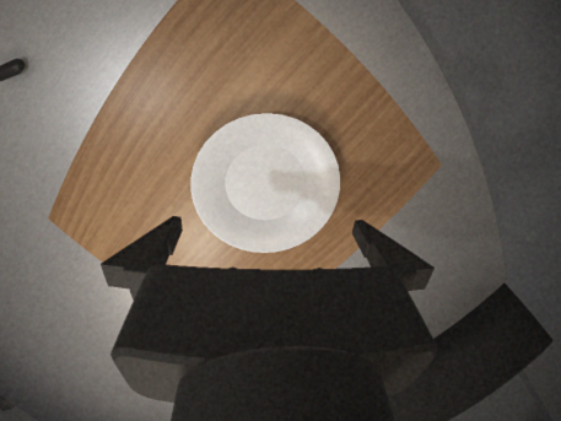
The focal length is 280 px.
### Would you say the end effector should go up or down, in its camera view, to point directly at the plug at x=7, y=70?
Needs to go up.

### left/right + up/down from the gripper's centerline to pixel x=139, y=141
Jog 12.4 cm left and 2.2 cm up.

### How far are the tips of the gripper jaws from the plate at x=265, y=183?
approx 11.5 cm

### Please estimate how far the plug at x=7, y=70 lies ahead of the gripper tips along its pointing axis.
Approximately 10.0 cm.

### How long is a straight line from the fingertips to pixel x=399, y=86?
The fingertips are 20.0 cm from pixel x=399, y=86.

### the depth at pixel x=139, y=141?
Depth: 26.5 cm.

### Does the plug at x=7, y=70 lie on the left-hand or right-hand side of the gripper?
Left, I think.

